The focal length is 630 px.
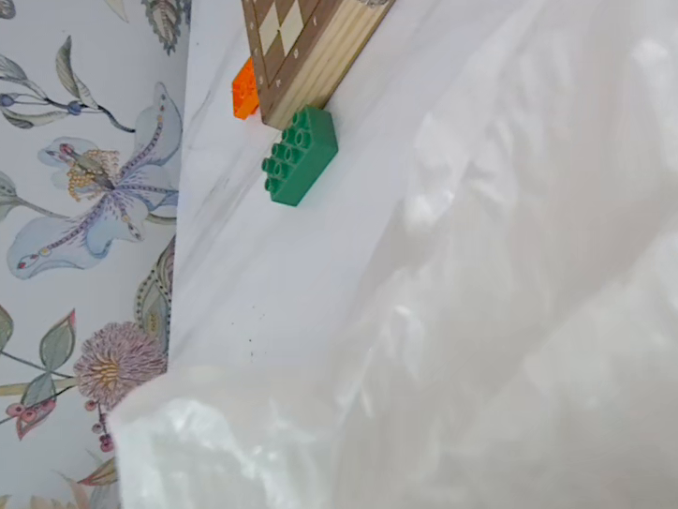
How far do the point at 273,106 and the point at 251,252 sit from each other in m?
0.127

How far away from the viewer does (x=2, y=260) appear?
69.8cm

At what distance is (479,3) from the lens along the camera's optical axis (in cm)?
33.9

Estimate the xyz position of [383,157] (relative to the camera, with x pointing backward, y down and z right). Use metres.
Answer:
(-0.398, -0.054, 0.031)

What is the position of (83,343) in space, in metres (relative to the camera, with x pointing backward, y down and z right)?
(-0.723, 0.092, -0.251)

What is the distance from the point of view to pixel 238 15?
2.065 ft

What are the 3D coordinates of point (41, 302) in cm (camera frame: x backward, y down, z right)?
(-70.9, 5.1, -28.1)

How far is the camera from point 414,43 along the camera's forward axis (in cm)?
38.7

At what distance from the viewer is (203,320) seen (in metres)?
0.617

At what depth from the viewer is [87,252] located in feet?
2.414

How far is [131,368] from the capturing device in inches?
29.20

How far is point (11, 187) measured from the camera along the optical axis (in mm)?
711

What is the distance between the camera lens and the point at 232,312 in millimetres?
567
